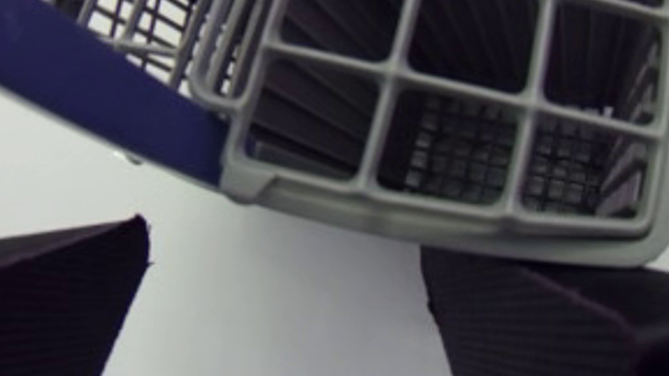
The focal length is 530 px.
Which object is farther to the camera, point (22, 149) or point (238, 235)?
point (22, 149)

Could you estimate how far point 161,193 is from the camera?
0.250 m

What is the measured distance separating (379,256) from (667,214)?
0.462ft

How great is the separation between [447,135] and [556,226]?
12.6 cm

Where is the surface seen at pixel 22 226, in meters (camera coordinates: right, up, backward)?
(-0.198, -0.032, -0.295)

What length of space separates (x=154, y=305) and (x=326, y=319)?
9.0cm

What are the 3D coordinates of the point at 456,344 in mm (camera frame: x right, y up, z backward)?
(23, -30, -96)

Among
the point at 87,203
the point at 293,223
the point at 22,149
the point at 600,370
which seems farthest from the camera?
the point at 22,149

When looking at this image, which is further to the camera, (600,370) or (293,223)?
(293,223)

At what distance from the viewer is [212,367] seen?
225mm

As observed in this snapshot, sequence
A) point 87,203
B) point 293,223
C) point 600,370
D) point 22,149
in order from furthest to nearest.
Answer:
point 22,149 → point 87,203 → point 293,223 → point 600,370

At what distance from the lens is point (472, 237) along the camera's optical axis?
7.5cm

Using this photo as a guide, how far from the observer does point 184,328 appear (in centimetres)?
23.4

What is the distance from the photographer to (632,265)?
67mm

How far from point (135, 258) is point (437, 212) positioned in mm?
60

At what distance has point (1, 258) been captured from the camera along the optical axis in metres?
0.059

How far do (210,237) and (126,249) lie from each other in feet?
0.469

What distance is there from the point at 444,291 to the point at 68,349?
0.228 feet

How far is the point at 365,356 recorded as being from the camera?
19.9cm

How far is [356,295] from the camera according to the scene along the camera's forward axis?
0.204 meters

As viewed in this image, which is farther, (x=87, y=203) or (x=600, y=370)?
(x=87, y=203)

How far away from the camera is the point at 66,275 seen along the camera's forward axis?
0.073 meters

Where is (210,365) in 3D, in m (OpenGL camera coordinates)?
(-0.055, -0.082, -0.226)
